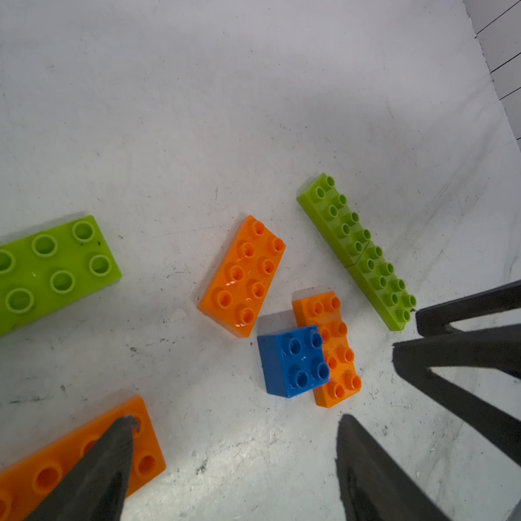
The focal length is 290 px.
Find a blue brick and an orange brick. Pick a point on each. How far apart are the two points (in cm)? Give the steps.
Blue brick: at (294, 366), depth ~ 15.9 cm
Orange brick: at (236, 291), depth ~ 16.3 cm
Offset across the image ~ 4.9 cm
Depth offset = 16.3 - 15.9 = 0.4 cm
Total distance = sqrt(offset across the image**2 + depth offset**2) = sqrt(4.9**2 + 0.4**2) = 4.9 cm
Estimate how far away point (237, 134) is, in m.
0.20
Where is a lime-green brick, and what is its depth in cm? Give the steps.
Pixel: (8, 285)
Opposite edges: (6, 244), (40, 316)
Apparent size = sqrt((40 - 6)**2 + (316 - 244)**2) = 80 px
True size ~ 3.0 cm
Distance = focal length * true size / apparent size = 290 * 3.0 / 80 = 10.9 cm
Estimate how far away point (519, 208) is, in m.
0.44
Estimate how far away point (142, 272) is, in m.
0.15
